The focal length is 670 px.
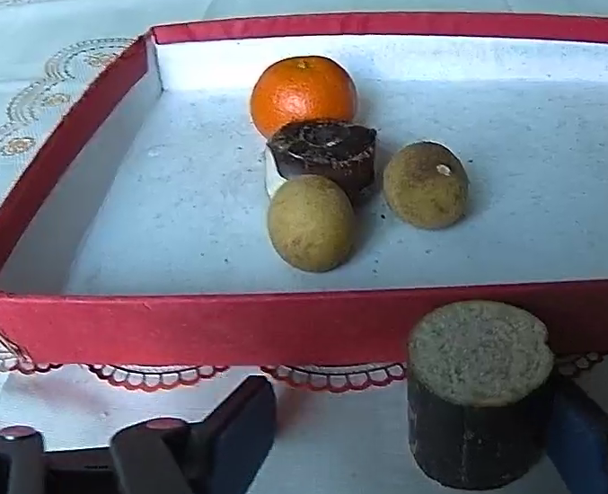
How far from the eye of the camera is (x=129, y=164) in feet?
0.904

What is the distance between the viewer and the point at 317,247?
0.202 m

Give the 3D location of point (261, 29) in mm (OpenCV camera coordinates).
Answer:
(-22, -104, 312)

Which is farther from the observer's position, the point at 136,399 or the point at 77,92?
the point at 77,92

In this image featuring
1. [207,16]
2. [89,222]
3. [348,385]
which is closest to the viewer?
[348,385]

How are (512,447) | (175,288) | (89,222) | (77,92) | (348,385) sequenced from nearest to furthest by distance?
(512,447) → (348,385) → (175,288) → (89,222) → (77,92)

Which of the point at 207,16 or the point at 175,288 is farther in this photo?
the point at 207,16

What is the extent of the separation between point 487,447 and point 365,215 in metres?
0.117

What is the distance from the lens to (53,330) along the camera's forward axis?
0.566 ft

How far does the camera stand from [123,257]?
228 mm

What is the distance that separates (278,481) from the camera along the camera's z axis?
0.156 meters

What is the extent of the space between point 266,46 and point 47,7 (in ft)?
0.906

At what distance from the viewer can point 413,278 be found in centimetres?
20.8

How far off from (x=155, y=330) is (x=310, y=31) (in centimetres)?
19.2

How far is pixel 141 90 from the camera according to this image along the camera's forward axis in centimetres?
30.6

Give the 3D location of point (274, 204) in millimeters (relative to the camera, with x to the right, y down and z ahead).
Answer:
(-9, -13, 208)

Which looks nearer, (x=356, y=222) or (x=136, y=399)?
(x=136, y=399)

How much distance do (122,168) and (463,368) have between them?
188 mm

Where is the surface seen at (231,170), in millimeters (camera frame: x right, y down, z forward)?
(-29, -30, 266)

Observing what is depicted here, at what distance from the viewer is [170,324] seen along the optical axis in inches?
6.62

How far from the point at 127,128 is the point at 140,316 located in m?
0.146

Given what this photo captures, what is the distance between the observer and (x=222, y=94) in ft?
1.052

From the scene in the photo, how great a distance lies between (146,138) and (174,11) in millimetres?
189
